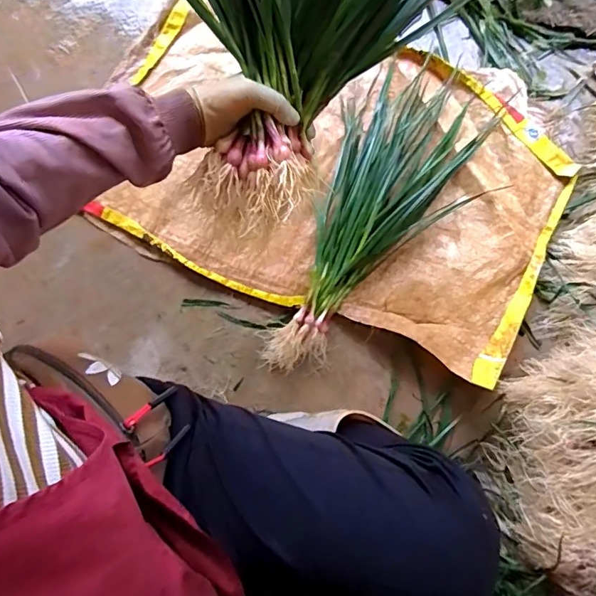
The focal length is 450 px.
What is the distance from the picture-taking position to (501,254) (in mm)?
732

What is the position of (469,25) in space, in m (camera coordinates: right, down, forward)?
(0.354, -0.565, 0.854)

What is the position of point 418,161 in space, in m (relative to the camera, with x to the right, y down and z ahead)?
(0.220, -0.248, 0.775)

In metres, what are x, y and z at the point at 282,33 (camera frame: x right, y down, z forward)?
(-0.014, -0.249, 0.402)

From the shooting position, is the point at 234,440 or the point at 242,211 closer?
the point at 234,440

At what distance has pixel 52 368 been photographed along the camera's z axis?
432 mm

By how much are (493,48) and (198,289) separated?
756mm

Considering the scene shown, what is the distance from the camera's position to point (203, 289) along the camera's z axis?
809 mm

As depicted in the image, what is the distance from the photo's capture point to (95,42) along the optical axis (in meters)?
0.902

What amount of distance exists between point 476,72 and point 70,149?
757mm

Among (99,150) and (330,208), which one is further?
(330,208)

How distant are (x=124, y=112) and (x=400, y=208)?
484mm

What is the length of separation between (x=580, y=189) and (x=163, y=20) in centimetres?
87.5

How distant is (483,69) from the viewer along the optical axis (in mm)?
811

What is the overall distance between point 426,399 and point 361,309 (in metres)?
0.182

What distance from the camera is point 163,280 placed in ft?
2.673

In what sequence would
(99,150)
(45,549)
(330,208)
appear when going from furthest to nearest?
(330,208), (99,150), (45,549)

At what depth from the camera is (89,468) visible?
0.780 feet

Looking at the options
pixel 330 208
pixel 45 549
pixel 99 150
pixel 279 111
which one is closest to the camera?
pixel 45 549

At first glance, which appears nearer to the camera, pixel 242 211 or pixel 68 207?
pixel 68 207

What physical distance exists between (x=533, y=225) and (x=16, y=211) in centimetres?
76.0

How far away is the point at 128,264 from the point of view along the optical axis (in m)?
0.823

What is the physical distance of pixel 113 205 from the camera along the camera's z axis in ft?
2.762
